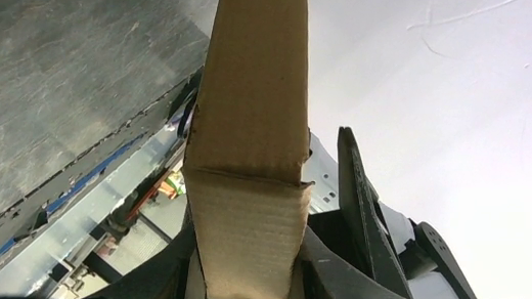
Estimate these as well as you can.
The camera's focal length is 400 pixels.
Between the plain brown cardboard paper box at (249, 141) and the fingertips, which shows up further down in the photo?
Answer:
the fingertips
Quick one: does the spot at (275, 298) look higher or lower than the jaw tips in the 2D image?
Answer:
lower
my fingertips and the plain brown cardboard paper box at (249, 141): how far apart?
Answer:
57 millimeters
